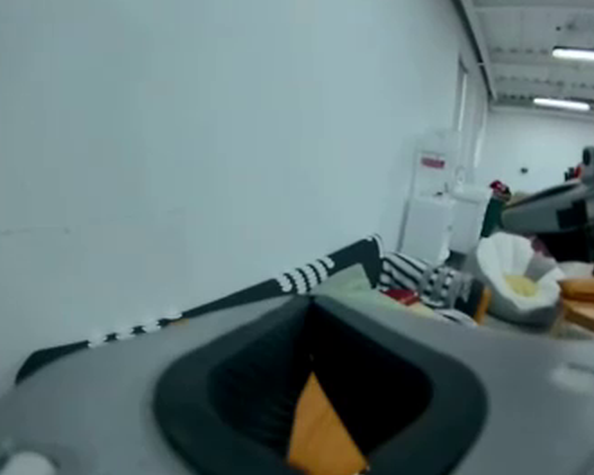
Query: How much distance separates the camera from the spot at pixel <461, 33>?
a) 2.3m
b) 1.5m
Result: a) 2.3m
Query: Along the viewing direction, how far away is the spot at pixel <296, 245>?
a) 1.1m
b) 2.2m
c) 4.3m
d) 8.5m
Result: a) 1.1m
Query: Give the depth of the spot at pixel <166, 304> relative to the camera.
a) 0.8m
b) 1.5m
Result: a) 0.8m
Query: What depth would a depth sensor at the camera report for the spot at pixel <474, 2>?
a) 1.0m
b) 1.8m
Result: b) 1.8m
Query: Relative to the camera, is the spot at pixel <375, 198> farther off than the spot at pixel <549, 141>?
a) Yes
b) No
Result: b) No
Query: What is the distance between the camera and the spot at pixel <438, 161>?
a) 0.4m
b) 0.9m
c) 3.6m
d) 1.8m
Result: d) 1.8m
